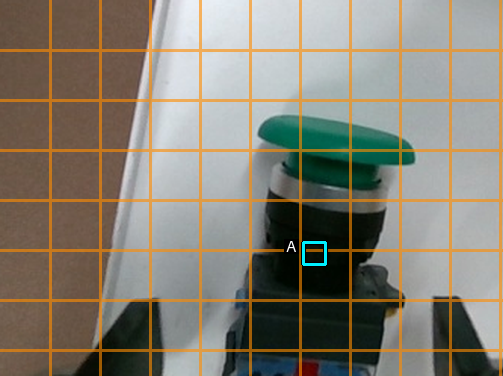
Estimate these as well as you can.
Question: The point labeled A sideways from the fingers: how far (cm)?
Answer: 0.6 cm right

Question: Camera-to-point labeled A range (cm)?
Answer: 13.4 cm

